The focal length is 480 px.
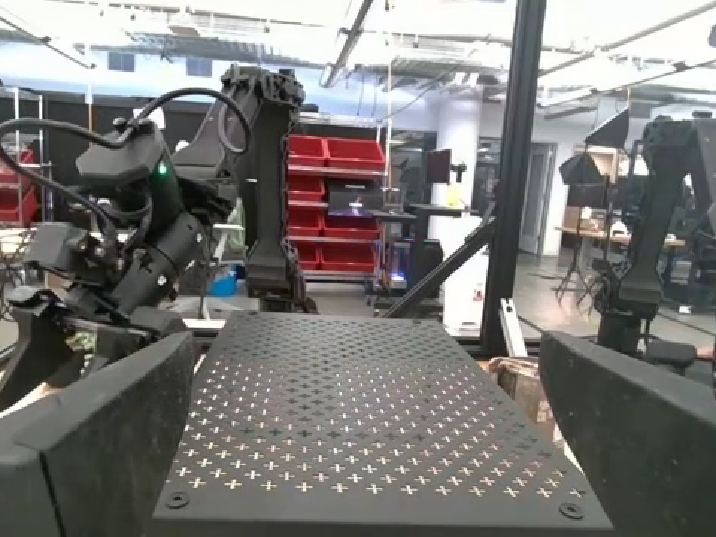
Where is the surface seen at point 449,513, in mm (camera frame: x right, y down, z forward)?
(39, 104, 206)

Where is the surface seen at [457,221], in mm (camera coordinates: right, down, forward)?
(755, -361, 3774)

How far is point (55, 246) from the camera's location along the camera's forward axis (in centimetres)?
33.5

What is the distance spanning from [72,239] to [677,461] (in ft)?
1.22

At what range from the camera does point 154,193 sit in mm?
395

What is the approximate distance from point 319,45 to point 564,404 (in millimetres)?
5273

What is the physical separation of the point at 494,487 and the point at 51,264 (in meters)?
0.32

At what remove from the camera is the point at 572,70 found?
505.0 centimetres

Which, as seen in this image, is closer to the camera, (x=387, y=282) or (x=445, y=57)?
(x=387, y=282)

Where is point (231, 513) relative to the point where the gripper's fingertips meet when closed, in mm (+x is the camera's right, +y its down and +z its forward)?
(-54, 79, 80)

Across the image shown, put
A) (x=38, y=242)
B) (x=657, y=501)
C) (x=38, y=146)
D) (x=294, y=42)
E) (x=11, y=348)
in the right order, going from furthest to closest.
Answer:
(x=294, y=42) → (x=38, y=146) → (x=11, y=348) → (x=38, y=242) → (x=657, y=501)

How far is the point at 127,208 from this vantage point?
0.40 meters

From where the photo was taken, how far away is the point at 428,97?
16.976 ft

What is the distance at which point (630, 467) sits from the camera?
3.25 inches

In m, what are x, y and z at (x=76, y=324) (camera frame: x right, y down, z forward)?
(-0.234, 0.047, 0.386)

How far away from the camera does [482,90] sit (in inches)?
198.68

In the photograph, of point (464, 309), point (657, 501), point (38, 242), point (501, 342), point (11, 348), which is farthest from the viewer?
point (464, 309)

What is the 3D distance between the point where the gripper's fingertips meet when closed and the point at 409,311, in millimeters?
681

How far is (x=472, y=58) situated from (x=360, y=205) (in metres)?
2.08

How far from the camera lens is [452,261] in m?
0.78

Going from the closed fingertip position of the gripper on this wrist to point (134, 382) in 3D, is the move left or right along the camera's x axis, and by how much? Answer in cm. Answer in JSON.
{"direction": "left", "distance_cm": 4.0}

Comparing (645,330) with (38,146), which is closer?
(645,330)

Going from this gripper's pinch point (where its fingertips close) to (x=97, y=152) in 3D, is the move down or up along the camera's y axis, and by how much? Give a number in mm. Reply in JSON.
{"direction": "up", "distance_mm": 112}

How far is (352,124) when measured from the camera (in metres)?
4.91

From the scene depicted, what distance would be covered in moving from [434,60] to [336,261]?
233.8 cm

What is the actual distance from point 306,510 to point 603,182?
5.33 m

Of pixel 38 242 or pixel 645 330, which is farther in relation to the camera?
pixel 645 330
